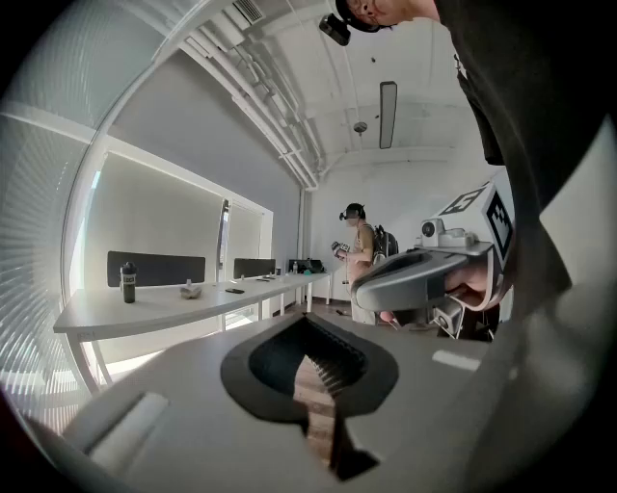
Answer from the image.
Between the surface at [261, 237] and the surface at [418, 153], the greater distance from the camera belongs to the surface at [418, 153].
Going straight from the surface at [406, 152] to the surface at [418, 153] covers 1.2 ft.
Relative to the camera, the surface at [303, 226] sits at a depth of 11.8 ft.
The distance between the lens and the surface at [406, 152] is 10.2 ft.
